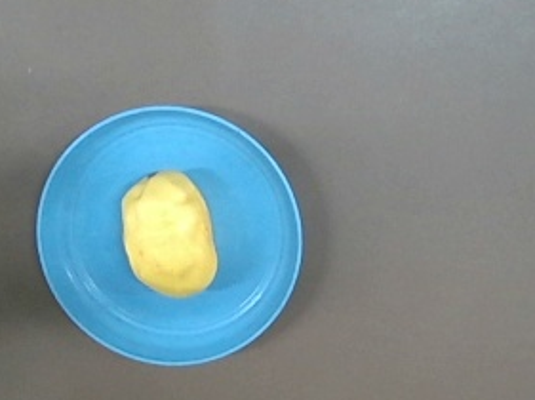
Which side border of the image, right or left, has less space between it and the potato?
left
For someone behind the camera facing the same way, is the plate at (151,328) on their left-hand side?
yes
